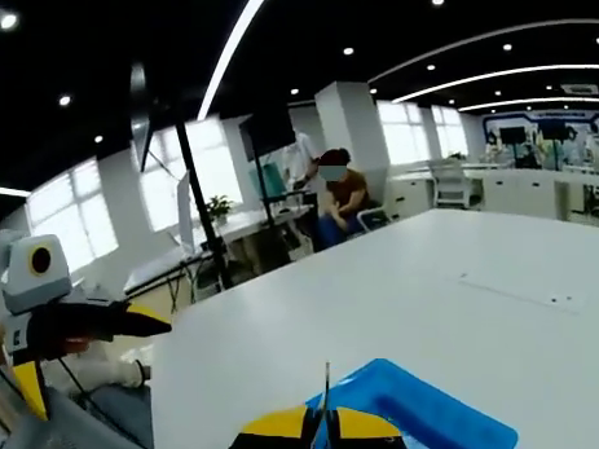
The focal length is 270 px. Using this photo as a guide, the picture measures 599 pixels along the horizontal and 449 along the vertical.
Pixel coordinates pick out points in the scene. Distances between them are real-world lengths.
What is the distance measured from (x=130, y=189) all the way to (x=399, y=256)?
4276 mm

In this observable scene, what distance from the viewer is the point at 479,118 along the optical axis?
231.31 inches

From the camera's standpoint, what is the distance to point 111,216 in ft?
11.73

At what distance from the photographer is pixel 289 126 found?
185.7 centimetres

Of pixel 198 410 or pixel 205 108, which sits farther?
pixel 205 108

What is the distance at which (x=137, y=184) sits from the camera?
375.9cm

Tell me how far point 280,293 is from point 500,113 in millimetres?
7420

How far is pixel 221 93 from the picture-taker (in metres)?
3.77

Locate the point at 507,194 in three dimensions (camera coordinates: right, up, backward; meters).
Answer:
(1.884, 0.373, -1.979)

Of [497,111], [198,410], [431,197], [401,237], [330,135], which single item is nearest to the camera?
[198,410]

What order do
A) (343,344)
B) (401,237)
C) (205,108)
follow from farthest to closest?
(205,108)
(401,237)
(343,344)

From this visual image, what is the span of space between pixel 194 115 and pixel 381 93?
11.361 feet

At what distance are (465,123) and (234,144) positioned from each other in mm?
5563

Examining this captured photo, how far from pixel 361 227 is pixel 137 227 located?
3.44 m

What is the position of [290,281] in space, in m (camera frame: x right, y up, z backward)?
(-0.023, -0.142, -0.673)

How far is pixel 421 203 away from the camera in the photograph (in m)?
3.05

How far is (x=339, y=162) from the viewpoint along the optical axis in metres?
2.14

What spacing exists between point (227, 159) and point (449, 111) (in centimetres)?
529.7

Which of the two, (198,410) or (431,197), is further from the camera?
(431,197)

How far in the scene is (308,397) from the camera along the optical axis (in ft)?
0.89

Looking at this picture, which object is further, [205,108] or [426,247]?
[205,108]

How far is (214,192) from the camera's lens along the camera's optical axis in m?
4.31

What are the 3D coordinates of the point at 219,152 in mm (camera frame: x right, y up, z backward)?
(-1333, 1244, -4340)
